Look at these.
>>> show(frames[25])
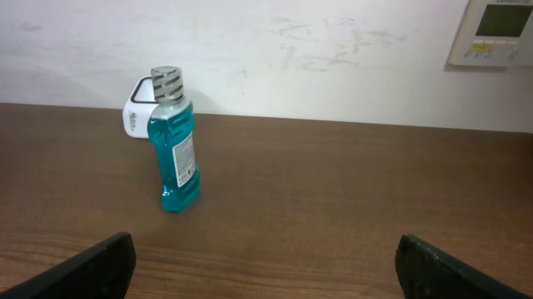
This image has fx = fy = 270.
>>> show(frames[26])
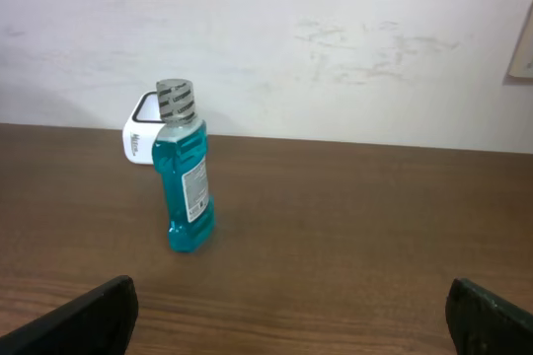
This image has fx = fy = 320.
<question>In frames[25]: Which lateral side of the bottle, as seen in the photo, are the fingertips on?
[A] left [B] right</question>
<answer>[B]</answer>
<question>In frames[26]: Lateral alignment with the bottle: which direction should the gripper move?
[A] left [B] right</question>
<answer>[A]</answer>
